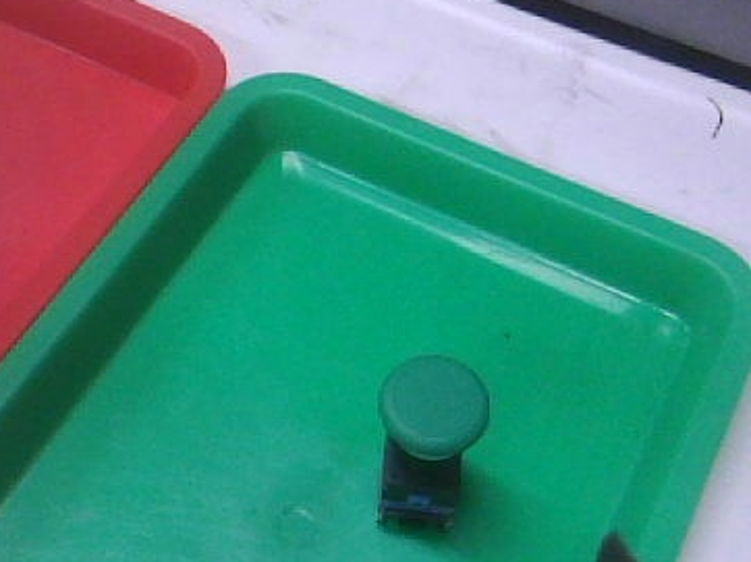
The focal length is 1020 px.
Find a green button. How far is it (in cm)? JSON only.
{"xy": [434, 401], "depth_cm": 34.2}
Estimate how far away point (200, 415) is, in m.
0.421
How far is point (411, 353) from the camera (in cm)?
44.0
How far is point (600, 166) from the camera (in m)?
0.500
